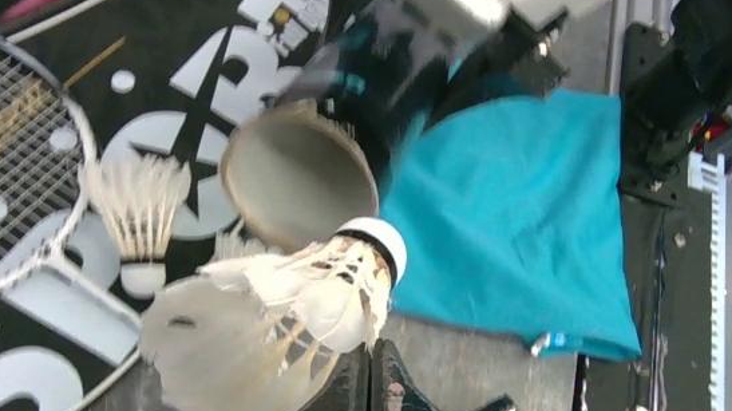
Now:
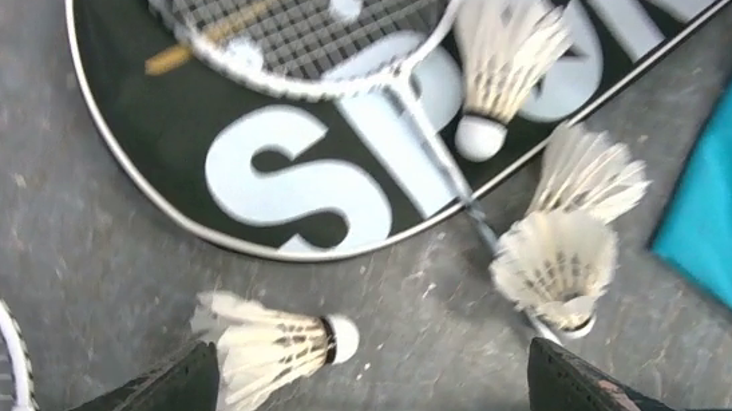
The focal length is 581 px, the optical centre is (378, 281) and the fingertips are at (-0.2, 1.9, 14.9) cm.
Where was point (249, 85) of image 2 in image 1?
out of view
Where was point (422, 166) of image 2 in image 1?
[102, 321]
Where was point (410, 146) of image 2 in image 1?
[86, 308]
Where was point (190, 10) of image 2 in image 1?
out of view
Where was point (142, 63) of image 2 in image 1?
out of view
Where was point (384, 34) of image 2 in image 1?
[31, 224]
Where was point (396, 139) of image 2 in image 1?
[71, 307]
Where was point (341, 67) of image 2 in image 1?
out of view
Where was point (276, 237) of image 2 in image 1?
out of view
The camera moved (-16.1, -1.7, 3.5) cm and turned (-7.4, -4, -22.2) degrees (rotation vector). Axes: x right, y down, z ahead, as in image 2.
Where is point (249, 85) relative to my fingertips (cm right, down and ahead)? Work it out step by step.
Same point in image 1: out of view, so can't triangulate
Depth: about 30.7 cm
Right of the camera = (x - centre x) * depth / focal length = (249 - 378) * 30.7 / 581 = -6.8 cm
Down from the camera = (y - centre y) * depth / focal length = (85 - 281) * 30.7 / 581 = -10.4 cm
Offset = (right, down, depth) - fingertips = (-6.8, -10.4, 30.7) - (-0.2, 1.9, 14.9) = (-6.6, -12.3, 15.8) cm
Is that point where the fingertips would close? no
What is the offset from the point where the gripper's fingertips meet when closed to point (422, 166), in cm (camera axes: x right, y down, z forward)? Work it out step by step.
Same point in image 1: (102, 321)
Lens distortion: small
Corrected for the turn = (102, 321) rotated by (7.4, 4, 22.2) degrees = (166, 150)
Parallax in x = 166 - 422 = -256 px
Pixels from centre = 166 - 378 = -212 px
Depth = (focal length * move right - pixels from centre * move ahead) / parallax = (581 * (-16.1) - (-212) * 3.5) / (-256) = (-9354.1 - (-742)) / (-256) = -8612.1 / (-256) = 33.6 cm
Right of the camera = (x - centre x) * depth / focal length = (422 - 378) * 33.6 / 581 = 2.5 cm
Down from the camera = (y - centre y) * depth / focal length = (166 - 281) * 33.6 / 581 = -6.7 cm
Offset = (right, down, depth) - fingertips = (2.5, -6.7, 33.6) - (-0.2, 1.9, 14.9) = (2.7, -8.6, 18.7) cm
Is that point where the fingertips would close? no
